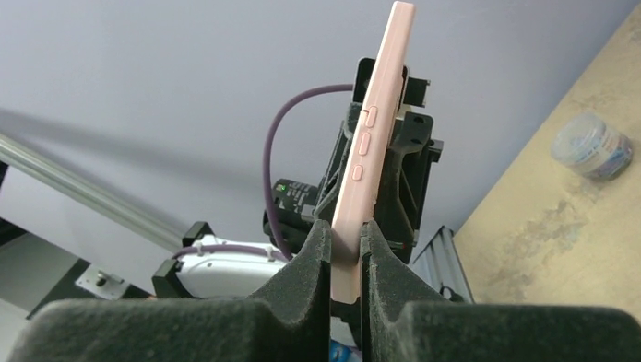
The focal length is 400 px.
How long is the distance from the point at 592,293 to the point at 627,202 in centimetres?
9.6

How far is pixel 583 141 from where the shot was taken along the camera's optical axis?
1.254 feet

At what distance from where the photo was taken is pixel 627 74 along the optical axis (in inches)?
17.92

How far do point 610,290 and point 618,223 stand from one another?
2.72 inches

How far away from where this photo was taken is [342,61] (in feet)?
2.089

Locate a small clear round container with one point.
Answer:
[592,145]

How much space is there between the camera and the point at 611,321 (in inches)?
1.28

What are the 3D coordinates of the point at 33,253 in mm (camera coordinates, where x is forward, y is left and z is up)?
(3220, 2200, -563)

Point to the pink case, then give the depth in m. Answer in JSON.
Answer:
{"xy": [372, 136], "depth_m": 0.154}

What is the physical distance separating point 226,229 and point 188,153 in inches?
6.38

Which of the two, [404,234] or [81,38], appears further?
[81,38]

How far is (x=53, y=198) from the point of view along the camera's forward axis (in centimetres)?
100.7

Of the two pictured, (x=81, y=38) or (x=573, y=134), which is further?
(x=81, y=38)

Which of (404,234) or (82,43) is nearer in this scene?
(404,234)

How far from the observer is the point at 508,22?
577 millimetres

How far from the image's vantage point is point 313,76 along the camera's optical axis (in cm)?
65.3

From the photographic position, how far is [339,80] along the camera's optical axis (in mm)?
647

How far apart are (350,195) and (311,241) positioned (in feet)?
0.106

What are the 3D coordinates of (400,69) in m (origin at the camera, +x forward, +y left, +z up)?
(0.175, -0.035, 0.049)
